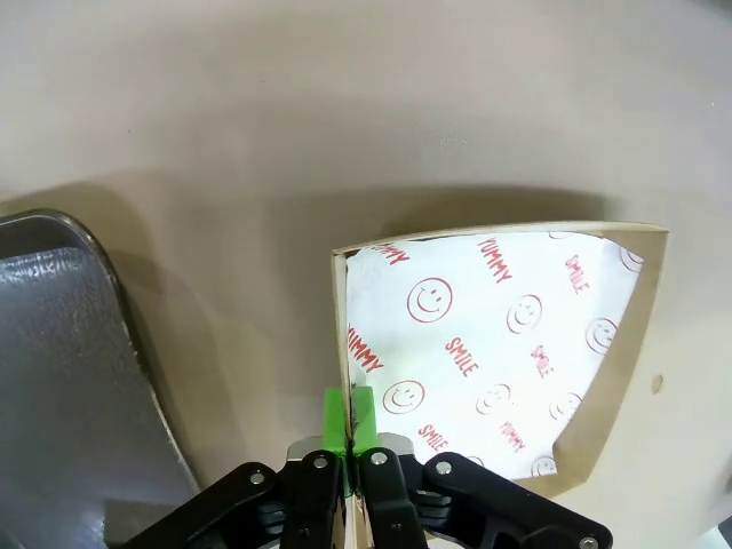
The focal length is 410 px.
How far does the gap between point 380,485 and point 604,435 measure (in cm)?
13.9

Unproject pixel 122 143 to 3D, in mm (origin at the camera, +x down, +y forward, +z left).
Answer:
(-49, 125, 86)

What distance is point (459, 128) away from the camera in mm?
134

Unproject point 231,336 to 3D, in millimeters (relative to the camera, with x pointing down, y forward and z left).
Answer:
(23, 158, 53)

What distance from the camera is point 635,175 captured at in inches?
5.72

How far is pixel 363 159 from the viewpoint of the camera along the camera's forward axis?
0.446ft

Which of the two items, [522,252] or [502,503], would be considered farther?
[522,252]

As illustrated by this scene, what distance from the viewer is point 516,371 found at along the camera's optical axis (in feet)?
0.541

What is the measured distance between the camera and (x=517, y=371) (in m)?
0.165

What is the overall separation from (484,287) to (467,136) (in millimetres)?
55

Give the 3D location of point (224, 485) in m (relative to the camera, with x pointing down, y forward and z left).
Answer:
(0.049, 0.086, 0.033)

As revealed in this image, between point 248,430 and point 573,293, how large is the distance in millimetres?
154

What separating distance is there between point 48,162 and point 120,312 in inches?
2.65

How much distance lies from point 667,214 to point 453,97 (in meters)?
0.116

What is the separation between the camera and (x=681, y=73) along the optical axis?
12.8 cm

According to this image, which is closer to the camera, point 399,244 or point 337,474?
point 337,474

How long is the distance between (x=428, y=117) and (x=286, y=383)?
118 mm

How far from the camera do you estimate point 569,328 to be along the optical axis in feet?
0.526

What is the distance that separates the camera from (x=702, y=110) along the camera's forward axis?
135 millimetres

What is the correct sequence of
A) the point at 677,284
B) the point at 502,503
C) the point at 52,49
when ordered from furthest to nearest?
the point at 677,284 > the point at 52,49 > the point at 502,503

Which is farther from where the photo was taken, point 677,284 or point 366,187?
point 677,284

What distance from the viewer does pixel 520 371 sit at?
0.542 ft

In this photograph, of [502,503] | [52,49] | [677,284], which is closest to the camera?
[502,503]
